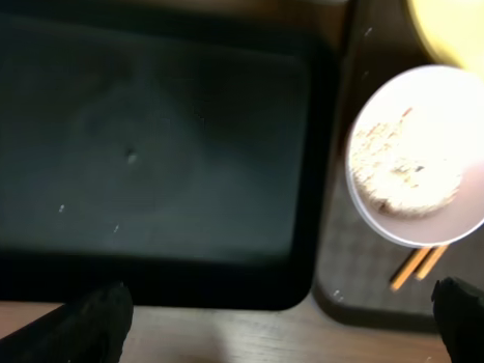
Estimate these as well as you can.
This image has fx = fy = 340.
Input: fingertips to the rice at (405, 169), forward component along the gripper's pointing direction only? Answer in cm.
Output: about 17.0 centimeters
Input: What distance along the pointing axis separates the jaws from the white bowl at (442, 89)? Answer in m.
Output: about 0.163 meters
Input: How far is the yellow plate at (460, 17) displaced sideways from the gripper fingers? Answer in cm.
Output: right by 14.0 centimeters
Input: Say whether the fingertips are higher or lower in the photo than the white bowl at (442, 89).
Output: lower
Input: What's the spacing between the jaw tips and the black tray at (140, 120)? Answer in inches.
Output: about 7.3 inches
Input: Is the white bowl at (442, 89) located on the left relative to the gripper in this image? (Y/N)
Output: N
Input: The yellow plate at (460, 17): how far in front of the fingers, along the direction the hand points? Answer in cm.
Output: about 21.7 centimeters
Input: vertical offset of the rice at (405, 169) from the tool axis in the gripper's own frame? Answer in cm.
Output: down by 3.9 centimeters
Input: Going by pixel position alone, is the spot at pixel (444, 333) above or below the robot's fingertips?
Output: below
